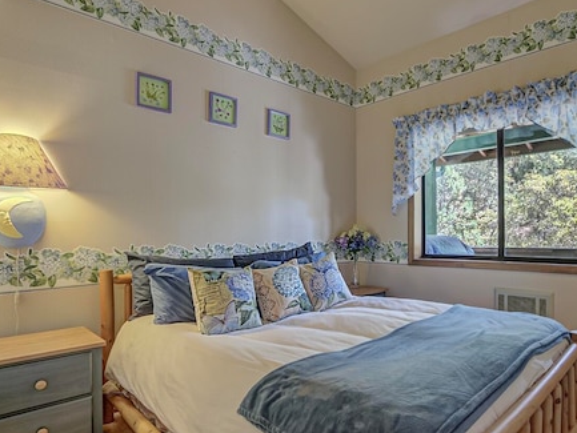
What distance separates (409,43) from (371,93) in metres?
0.63

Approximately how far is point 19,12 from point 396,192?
3.03 m

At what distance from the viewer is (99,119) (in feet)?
8.75

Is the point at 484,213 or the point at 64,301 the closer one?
the point at 64,301

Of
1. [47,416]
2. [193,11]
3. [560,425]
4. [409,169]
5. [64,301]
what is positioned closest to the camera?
[560,425]

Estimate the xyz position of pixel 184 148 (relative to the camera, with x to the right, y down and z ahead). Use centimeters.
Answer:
(-74, -49, 302)

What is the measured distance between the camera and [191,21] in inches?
122

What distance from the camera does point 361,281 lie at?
4182 millimetres

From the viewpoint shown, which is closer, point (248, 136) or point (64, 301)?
point (64, 301)

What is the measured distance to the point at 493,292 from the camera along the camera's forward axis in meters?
3.13

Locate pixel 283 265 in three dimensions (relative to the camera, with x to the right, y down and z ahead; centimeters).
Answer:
(-2, 32, 259)

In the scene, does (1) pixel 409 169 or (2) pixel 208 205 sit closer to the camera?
(2) pixel 208 205

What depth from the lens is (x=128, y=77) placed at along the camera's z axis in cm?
279

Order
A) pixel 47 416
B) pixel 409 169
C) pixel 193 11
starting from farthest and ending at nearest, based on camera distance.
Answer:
pixel 409 169 → pixel 193 11 → pixel 47 416

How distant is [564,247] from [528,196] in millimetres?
494

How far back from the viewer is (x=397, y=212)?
3.86m

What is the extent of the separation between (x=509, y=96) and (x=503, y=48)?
0.44m

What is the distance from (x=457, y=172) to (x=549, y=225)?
95cm

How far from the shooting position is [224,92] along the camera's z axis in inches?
128

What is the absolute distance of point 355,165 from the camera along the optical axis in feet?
14.0

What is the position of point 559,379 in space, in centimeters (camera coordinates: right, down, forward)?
(116, 70, 154)

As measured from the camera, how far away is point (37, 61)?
248cm

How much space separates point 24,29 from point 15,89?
1.16ft
